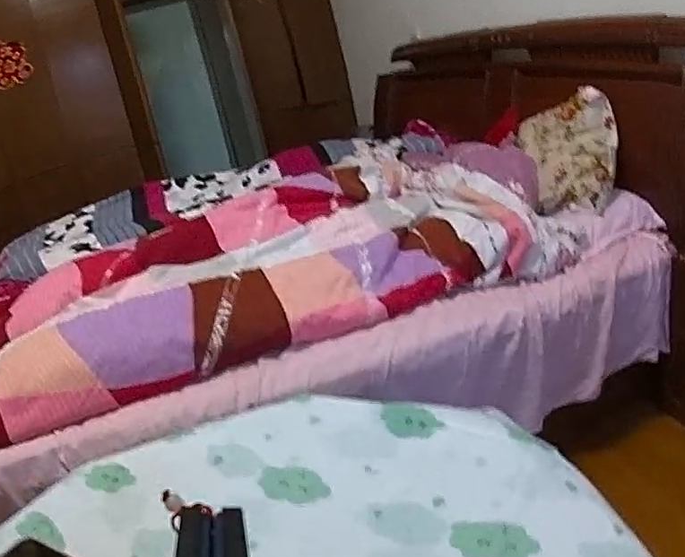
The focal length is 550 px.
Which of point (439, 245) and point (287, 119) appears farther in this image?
point (287, 119)

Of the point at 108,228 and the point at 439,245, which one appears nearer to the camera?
the point at 439,245

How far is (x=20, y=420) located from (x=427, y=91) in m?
2.23

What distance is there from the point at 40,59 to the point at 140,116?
735 millimetres

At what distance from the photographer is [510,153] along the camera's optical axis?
1.56 meters

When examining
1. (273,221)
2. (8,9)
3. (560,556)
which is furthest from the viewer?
(8,9)

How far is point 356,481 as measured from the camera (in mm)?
449

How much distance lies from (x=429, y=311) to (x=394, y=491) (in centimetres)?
70.6

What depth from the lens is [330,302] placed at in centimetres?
107.4

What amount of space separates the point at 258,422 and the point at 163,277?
661 mm

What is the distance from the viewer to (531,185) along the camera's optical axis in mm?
1486

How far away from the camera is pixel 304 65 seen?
3.40 m

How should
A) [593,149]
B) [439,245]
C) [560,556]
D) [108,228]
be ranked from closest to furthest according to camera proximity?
[560,556] → [439,245] → [593,149] → [108,228]

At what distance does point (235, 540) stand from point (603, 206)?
1.54m

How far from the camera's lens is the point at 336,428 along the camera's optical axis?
1.707 ft

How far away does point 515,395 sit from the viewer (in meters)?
1.12

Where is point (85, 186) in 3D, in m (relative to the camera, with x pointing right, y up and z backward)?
(-1.511, 0.610, -3.050)

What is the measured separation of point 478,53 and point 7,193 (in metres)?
2.70

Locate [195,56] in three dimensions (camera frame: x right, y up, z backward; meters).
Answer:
(-0.998, 1.719, -3.831)

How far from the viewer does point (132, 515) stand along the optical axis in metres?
0.43

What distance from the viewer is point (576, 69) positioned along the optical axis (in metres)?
1.61

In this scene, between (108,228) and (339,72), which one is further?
(339,72)

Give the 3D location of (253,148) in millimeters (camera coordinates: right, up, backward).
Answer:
(-549, 861, -3520)
